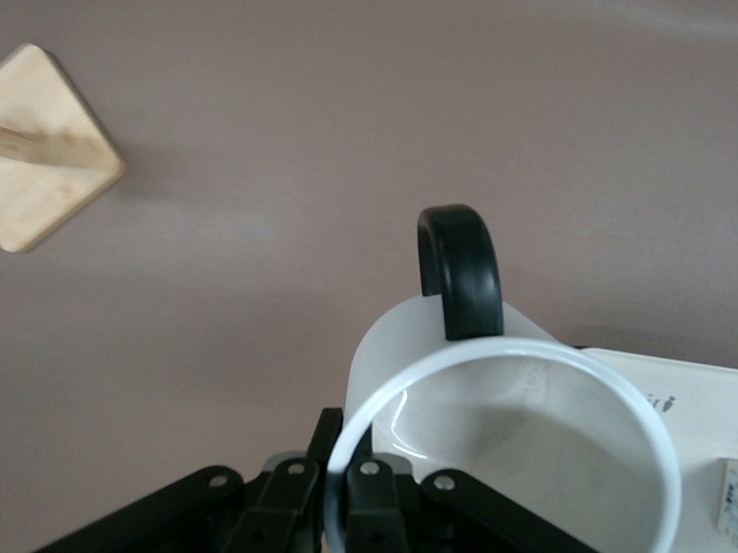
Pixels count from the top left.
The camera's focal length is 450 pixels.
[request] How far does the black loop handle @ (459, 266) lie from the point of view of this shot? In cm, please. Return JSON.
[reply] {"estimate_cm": 12.2}
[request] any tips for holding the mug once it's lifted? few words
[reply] keep it level, don't squeeze too hard
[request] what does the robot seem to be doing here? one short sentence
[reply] It seems to be gripping a white mug by its rim, probably to pick it up or move it.
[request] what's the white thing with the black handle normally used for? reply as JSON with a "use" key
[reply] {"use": "holding drinks such as coffee or tea"}
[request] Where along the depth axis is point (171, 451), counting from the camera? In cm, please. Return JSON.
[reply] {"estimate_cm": 47.3}
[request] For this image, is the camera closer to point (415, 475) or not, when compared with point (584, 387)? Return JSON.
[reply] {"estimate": false}
